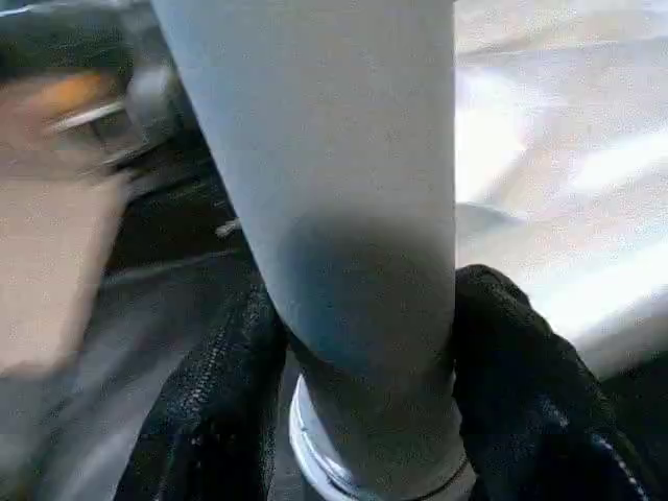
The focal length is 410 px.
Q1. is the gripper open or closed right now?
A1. Partly open, with its fingers around a pale post

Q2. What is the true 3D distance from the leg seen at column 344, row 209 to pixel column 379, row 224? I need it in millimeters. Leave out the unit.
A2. 6

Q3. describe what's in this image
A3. Two black gripper fingers sit on either side of a smooth grey-white cylindrical post with a shiny ring near its lower end, against a blurry background with a tan panel on the left and a bright, pale, creased-looking surface on the right.

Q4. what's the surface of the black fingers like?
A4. They look dark and rough, with a fine ribbed or woven texture in places.

